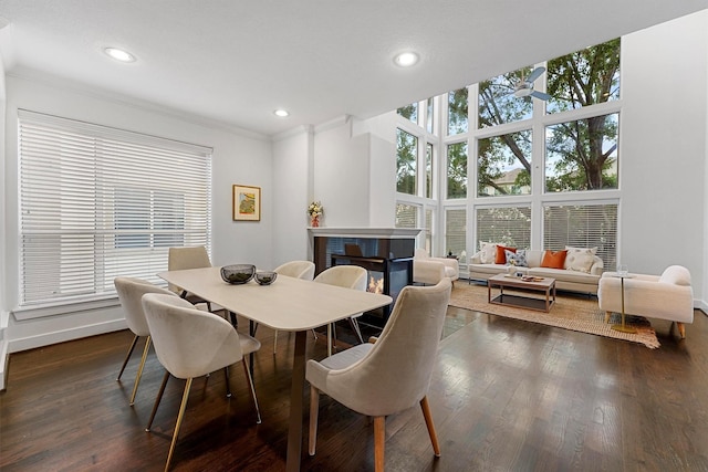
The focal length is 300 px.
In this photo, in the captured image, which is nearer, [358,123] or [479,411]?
[479,411]

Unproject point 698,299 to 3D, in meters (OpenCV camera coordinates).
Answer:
(5.05, 0.92, 4.37)

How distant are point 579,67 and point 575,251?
136 inches

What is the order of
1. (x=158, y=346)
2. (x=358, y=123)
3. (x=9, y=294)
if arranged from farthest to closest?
(x=358, y=123), (x=9, y=294), (x=158, y=346)

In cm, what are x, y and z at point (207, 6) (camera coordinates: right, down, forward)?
(-93, -146, 189)

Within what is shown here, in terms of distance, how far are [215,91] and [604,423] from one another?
415 centimetres

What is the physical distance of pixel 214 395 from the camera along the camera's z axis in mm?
2037

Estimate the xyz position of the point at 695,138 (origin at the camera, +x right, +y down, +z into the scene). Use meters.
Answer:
(5.09, -1.45, 4.45)

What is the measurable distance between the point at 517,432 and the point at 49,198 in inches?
171

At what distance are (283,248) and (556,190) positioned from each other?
5.29m

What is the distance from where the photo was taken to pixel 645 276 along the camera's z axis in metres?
3.93

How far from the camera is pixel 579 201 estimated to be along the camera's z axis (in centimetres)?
555

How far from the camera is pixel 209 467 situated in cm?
142

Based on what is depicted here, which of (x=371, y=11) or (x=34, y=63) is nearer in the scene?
(x=371, y=11)

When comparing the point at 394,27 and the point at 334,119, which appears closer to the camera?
the point at 394,27

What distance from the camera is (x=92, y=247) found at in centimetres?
317

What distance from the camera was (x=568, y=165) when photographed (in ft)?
18.7

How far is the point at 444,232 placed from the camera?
283 inches

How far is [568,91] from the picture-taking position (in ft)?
18.7

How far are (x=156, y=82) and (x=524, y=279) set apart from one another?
5258 millimetres

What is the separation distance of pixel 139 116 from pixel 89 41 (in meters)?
1.25

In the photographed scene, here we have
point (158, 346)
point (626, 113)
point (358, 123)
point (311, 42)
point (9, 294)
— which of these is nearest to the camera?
point (158, 346)

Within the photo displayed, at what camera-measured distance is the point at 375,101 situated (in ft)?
11.2
